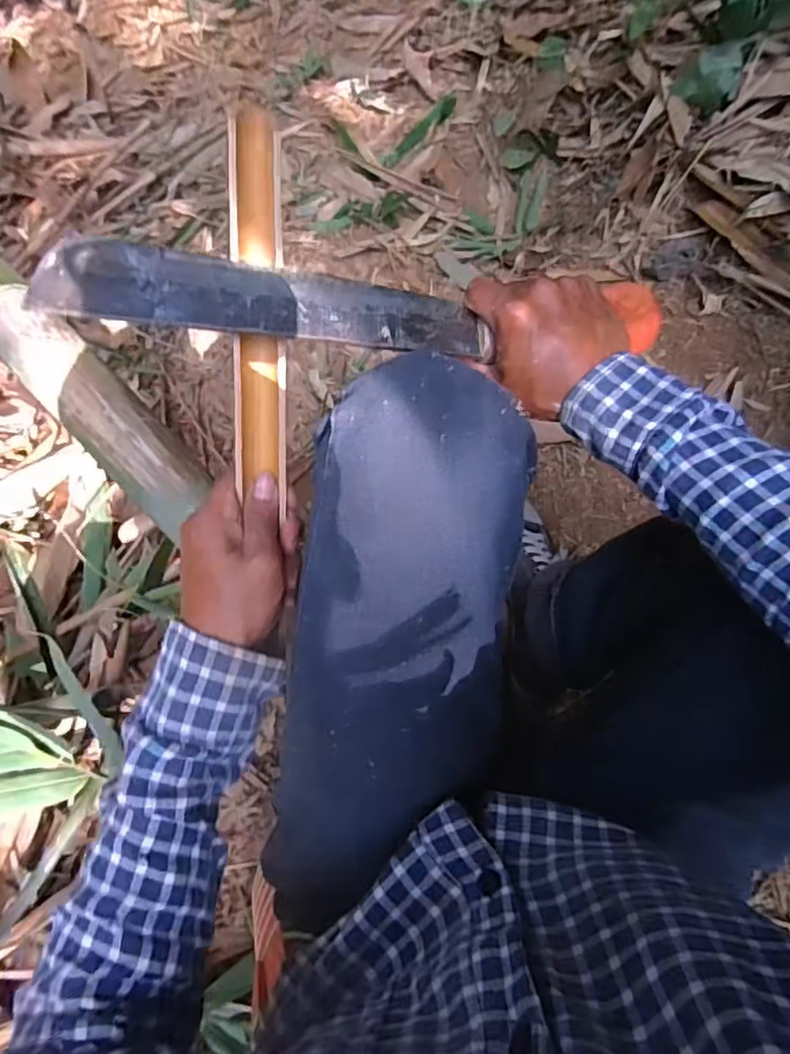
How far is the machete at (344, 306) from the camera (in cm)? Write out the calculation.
Endpoints: (32, 277), (656, 334)
True size ≈ 38.8 cm
Size in the image = √((656 − 32)² + (334 − 277)²) = 627 px
Focal length ≈ 600 px
Distance = focal length × true size ÷ size in the image = 600 × 38.8 ÷ 627 = 37.1 cm
